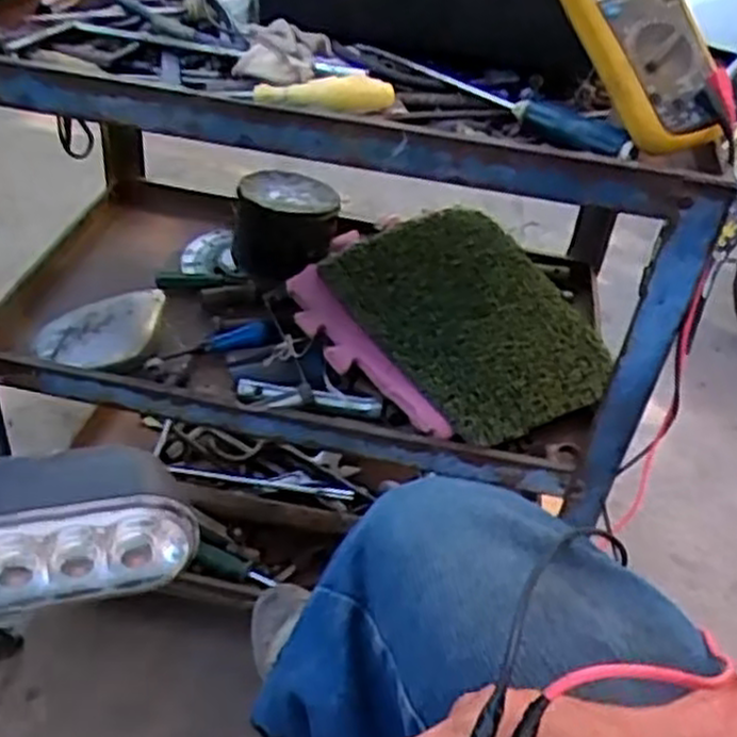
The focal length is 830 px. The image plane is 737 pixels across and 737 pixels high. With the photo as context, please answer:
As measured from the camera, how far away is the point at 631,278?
62.24 inches

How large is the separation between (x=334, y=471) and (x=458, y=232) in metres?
0.360

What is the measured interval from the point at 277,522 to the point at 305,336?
0.927 feet

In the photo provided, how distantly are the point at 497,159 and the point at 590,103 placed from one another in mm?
216

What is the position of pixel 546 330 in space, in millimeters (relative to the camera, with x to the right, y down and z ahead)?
(184, -39, 857)

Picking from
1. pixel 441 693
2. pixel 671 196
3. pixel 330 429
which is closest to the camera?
pixel 441 693

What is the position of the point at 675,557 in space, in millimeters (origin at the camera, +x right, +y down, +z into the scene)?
(435, 267, 1191)

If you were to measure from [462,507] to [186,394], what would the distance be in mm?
422

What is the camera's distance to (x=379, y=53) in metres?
0.694

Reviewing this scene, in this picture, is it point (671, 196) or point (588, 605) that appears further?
point (671, 196)

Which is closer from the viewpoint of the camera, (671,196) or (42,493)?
(42,493)

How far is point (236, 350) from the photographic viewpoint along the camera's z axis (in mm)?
860

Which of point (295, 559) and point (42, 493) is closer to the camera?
point (42, 493)

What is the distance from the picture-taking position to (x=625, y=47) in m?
0.609

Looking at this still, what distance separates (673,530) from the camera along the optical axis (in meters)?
1.210

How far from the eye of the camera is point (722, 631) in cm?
115.1

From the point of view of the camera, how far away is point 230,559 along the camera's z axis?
0.992 m

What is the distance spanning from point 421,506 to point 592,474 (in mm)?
378

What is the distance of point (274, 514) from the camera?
1030mm

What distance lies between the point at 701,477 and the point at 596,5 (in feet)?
2.848

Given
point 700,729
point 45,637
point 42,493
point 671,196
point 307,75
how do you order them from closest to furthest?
point 42,493
point 700,729
point 671,196
point 307,75
point 45,637

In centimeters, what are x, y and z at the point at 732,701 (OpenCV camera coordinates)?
(12.8, 11.7, 29.7)

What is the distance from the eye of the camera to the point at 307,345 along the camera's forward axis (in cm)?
85.1
